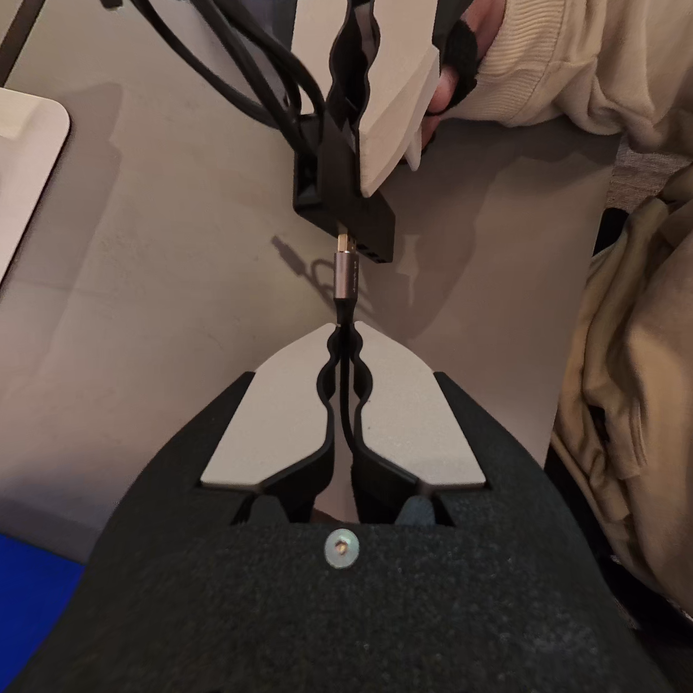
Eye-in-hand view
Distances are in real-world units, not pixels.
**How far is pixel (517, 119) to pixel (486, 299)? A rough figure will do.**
My estimate is 14 centimetres.

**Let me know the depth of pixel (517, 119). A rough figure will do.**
23 centimetres from the camera.

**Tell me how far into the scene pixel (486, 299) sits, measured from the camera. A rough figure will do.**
It's 24 centimetres away.

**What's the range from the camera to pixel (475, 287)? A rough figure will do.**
24 centimetres.

